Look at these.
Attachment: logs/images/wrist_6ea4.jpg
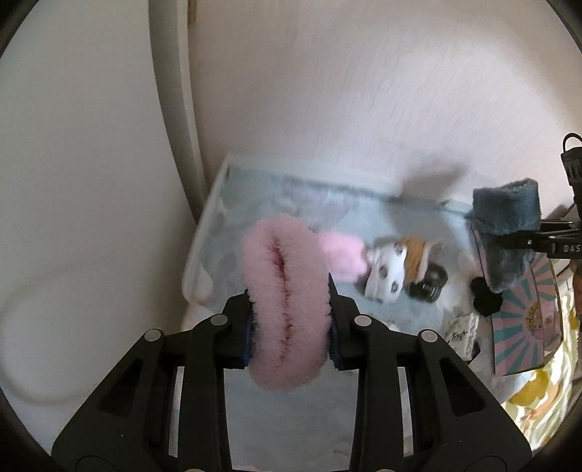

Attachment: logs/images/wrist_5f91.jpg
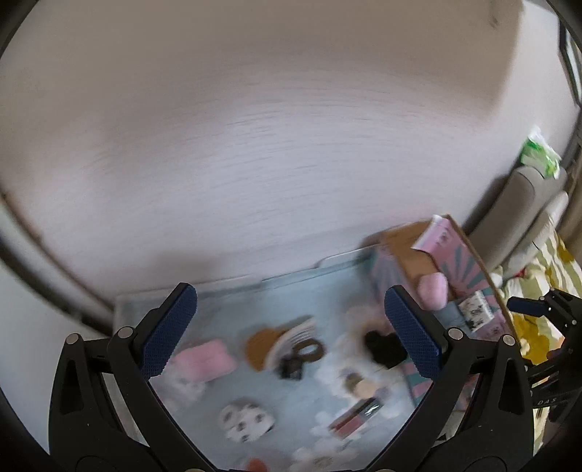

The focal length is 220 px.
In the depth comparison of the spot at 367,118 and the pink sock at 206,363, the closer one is the spot at 367,118.
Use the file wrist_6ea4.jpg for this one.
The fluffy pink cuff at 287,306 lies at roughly 86 mm from the camera.
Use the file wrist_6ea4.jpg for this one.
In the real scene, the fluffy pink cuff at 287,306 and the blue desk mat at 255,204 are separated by 227 mm, point to point.
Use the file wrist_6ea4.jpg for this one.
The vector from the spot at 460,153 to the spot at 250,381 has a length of 424 mm.
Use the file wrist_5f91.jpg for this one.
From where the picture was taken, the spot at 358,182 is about 286 mm away.
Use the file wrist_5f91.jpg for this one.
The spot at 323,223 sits 331 mm from the camera.
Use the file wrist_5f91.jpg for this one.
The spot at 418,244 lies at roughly 404 mm from the camera.
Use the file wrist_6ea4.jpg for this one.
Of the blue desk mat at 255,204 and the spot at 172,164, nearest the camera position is the spot at 172,164.
